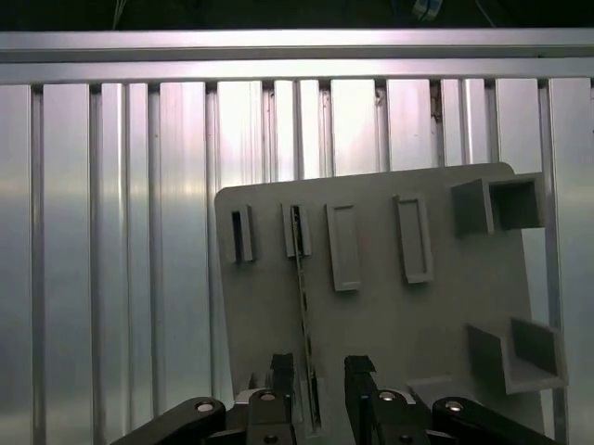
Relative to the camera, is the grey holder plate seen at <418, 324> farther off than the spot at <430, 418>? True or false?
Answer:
true
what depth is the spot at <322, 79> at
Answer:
10.2 inches
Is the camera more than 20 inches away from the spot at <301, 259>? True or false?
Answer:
false
